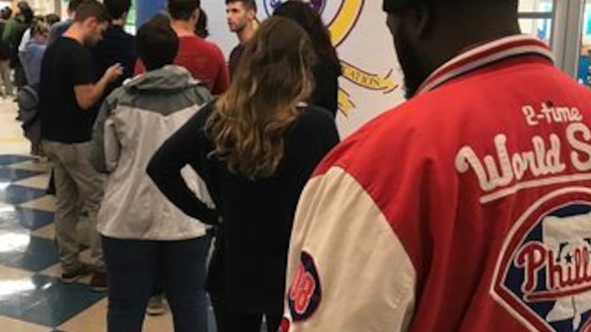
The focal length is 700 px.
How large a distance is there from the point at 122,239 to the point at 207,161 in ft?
2.18

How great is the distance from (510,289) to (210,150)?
132 cm

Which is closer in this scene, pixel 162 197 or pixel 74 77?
pixel 162 197

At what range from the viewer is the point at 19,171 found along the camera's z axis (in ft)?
22.0

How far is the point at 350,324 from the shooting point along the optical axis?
0.81 m

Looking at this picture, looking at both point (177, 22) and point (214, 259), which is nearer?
point (214, 259)

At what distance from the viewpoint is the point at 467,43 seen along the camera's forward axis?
3.02 ft

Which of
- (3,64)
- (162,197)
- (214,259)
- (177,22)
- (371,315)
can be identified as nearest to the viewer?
(371,315)

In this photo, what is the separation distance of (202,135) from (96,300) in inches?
78.2

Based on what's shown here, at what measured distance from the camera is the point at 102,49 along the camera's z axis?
3685 millimetres

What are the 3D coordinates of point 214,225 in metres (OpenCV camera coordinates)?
(-0.26, 0.19, 2.24)

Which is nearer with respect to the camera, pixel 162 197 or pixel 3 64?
pixel 162 197

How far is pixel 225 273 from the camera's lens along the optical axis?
2.06 metres

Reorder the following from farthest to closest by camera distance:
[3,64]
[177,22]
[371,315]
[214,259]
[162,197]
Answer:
[3,64] → [177,22] → [162,197] → [214,259] → [371,315]

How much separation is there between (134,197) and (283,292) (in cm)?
78

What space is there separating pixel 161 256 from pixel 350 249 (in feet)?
6.38

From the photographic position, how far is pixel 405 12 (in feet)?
3.12

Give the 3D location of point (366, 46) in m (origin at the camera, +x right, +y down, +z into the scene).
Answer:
(0.70, -1.19, 6.98)

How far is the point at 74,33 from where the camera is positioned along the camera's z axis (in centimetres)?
346

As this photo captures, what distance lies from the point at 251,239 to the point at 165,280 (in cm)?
79

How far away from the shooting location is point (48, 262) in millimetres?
4218

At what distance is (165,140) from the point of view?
230cm

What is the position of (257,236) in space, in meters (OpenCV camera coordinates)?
(-0.11, 0.20, 2.00)
